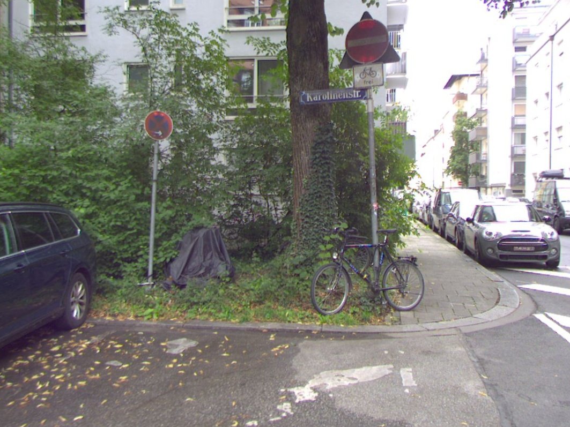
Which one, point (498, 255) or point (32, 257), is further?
point (498, 255)

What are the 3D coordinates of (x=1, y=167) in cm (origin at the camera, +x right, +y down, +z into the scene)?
(-418, -64, 764)

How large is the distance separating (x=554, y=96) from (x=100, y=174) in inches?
1499

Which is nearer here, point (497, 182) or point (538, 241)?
point (538, 241)

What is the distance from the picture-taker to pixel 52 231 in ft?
19.2

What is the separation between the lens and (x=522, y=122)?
51711mm

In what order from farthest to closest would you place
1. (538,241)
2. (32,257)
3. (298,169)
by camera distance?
(538,241) > (298,169) > (32,257)

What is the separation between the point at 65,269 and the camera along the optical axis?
228 inches

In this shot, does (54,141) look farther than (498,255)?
No

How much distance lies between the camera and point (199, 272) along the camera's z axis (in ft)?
24.2

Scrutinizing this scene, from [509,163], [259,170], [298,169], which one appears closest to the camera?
[298,169]

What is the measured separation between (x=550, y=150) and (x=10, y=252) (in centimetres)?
4121

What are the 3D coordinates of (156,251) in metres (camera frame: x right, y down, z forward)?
(-1.96, 0.55, 8.06)

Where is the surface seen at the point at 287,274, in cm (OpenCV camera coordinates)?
(2, 82, 749)

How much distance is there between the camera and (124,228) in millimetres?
7852

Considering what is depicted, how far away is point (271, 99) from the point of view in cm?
1149

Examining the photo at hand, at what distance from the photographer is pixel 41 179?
27.4 feet

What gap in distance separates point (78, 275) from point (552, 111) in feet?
131

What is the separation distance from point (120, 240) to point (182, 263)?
1.10 metres

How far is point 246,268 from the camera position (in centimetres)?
838

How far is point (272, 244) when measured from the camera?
10.2 m

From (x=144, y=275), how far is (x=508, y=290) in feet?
18.2

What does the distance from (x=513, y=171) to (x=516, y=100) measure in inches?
264
